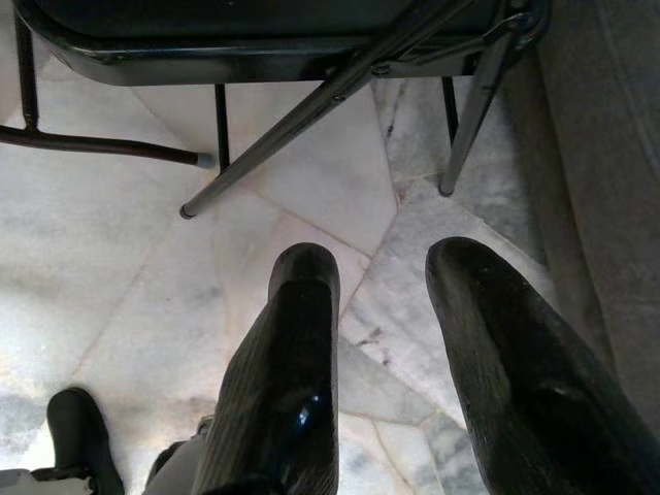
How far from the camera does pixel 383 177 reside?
702 mm

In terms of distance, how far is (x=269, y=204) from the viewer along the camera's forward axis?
68.6 cm

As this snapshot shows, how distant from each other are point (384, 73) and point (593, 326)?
442 millimetres

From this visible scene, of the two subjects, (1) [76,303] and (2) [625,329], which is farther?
(1) [76,303]

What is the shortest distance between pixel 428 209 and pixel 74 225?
0.579 m

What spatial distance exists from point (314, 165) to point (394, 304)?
0.267 m

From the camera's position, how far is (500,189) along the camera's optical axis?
709mm

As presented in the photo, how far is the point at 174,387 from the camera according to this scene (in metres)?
0.648

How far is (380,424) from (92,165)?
2.062ft

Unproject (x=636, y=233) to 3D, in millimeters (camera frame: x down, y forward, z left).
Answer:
(-12, 389, -287)

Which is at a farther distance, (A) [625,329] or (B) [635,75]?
(A) [625,329]

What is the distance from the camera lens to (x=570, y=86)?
44.2 centimetres

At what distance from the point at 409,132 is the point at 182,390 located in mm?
562

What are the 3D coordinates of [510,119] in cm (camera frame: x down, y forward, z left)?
(-22.1, 72.2, -31.3)

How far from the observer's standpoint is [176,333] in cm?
65.6

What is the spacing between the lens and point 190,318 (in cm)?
66.0

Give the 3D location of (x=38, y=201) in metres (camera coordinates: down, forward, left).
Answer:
(-0.072, 0.668, 0.474)

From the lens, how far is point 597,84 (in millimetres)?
403

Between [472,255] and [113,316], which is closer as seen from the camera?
[472,255]

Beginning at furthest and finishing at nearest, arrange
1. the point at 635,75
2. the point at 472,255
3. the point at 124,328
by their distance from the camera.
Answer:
the point at 124,328 > the point at 635,75 > the point at 472,255

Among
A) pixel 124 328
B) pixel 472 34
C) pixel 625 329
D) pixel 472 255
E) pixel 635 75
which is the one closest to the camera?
pixel 472 255

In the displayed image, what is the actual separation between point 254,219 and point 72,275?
0.986 ft

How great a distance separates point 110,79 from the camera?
32.3cm
